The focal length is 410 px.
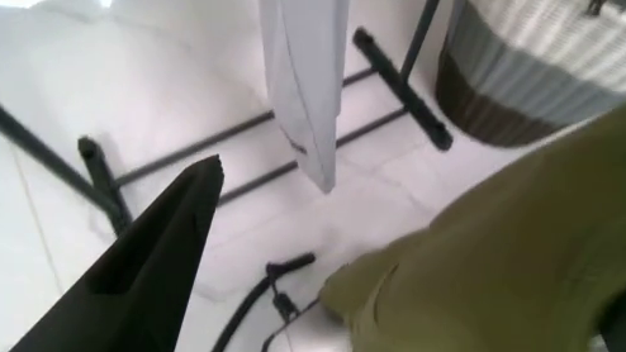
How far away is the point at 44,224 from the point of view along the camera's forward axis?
2.937 feet

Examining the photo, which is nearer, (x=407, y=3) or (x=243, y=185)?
(x=243, y=185)

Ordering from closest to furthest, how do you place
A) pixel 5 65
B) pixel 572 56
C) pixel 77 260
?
pixel 572 56 → pixel 77 260 → pixel 5 65

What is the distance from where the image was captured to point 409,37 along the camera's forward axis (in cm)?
117.1

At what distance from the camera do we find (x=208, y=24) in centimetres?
115.3

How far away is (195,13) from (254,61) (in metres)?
0.23

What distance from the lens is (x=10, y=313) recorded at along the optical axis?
0.82 metres

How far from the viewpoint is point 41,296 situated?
2.732ft

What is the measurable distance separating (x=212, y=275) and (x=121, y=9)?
78.1cm

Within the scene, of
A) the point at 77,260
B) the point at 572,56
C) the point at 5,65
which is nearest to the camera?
the point at 572,56

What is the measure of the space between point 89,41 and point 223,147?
18.63 inches

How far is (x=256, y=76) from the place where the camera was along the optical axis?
1.08 m

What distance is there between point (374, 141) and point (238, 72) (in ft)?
1.28

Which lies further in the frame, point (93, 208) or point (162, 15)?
point (162, 15)

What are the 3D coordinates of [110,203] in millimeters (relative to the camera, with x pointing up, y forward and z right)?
(-53, 838, -391)

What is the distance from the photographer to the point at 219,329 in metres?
0.82

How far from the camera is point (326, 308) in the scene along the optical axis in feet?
1.92

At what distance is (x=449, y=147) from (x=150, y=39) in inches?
32.26

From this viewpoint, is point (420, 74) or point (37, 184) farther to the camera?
point (420, 74)

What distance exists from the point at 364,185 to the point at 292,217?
0.18 meters

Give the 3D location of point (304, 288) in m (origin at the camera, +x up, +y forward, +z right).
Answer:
(-0.232, 0.859, -0.016)

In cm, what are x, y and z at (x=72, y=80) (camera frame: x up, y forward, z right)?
(23.2, 105.0, -57.9)

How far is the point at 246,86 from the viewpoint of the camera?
1068mm
